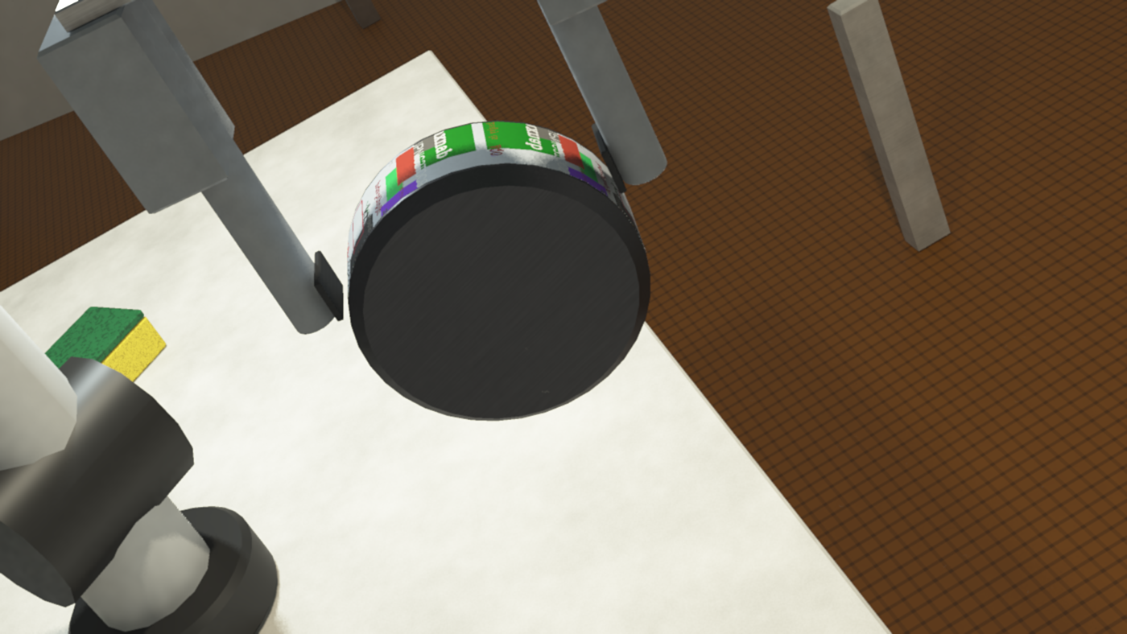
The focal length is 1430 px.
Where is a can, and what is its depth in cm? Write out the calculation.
Pixel: (495, 272)
Edge pixels: (347, 271), (649, 271)
Size in the image = 649 − 347 = 302 px
Actual size ≈ 8.3 cm
Distance = focal length × actual size / size in the image = 1430 × 8.3 / 302 = 39.3 cm
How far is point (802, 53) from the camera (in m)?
2.960
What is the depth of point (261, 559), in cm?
79.0
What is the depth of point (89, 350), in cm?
102.8
